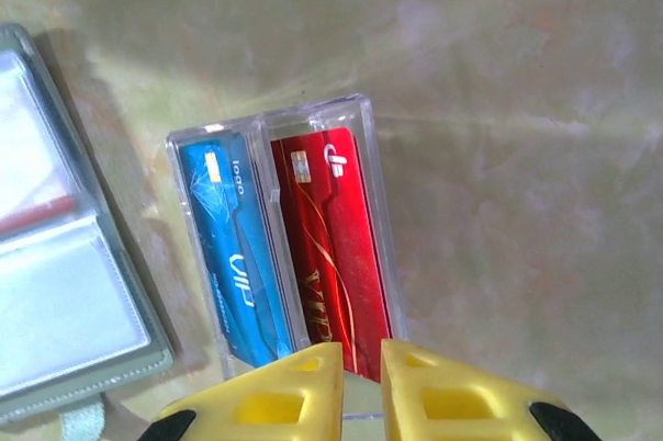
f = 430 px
If the left and right halves of the photo were swapped, would the part of the card holder at (83, 335) end up in the left half?
no

From the wrist camera's view, on which side of the gripper, left or right, could another object sit without sharing the blue credit card at (223, 188)'s side?
right

If the photo were mistakenly rotated 180 degrees and then flipped left-to-right, which side of centre would the blue credit card at (223, 188) be on, right or left?
left

